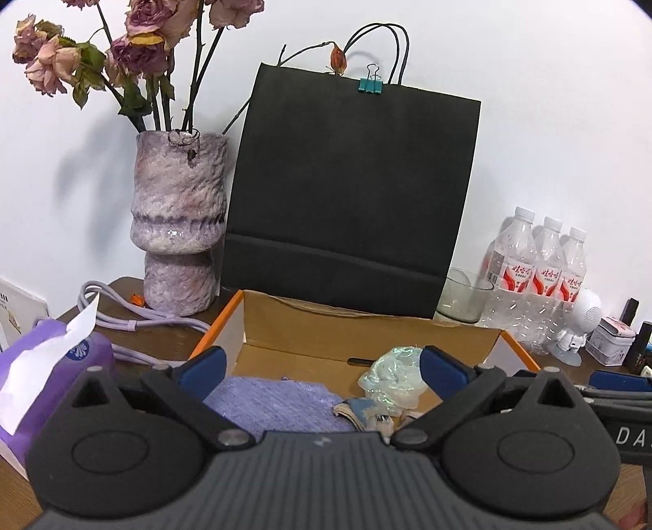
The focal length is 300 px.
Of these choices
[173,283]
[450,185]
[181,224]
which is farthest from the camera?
[173,283]

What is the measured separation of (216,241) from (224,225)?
3.2 centimetres

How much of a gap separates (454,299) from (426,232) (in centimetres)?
12.8

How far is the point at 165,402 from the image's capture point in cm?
6.9

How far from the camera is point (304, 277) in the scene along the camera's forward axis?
34.1 cm

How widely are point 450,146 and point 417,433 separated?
296mm

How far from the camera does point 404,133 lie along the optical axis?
0.289 metres

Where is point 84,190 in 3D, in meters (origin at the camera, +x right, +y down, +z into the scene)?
(-0.464, -0.162, 0.440)

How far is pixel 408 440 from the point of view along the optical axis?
0.190 ft

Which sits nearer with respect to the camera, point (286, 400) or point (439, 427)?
point (439, 427)

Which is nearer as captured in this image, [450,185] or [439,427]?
[439,427]

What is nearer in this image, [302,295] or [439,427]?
[439,427]

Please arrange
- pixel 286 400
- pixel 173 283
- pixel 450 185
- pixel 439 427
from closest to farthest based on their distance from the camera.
pixel 439 427 < pixel 286 400 < pixel 450 185 < pixel 173 283

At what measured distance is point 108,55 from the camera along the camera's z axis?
0.239 m

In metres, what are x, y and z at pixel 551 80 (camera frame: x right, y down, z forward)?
(0.377, -0.319, 0.317)

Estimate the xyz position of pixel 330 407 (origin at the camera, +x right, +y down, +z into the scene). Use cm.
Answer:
(0.5, 10.7, 22.7)

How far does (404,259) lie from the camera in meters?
0.322

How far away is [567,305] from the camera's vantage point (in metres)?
0.390

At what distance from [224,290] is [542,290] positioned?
1.496 ft

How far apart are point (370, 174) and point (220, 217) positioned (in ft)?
0.651

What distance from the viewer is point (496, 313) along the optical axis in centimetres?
40.5

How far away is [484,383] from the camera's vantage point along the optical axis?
0.080 m

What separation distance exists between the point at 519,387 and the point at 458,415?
0.033 m
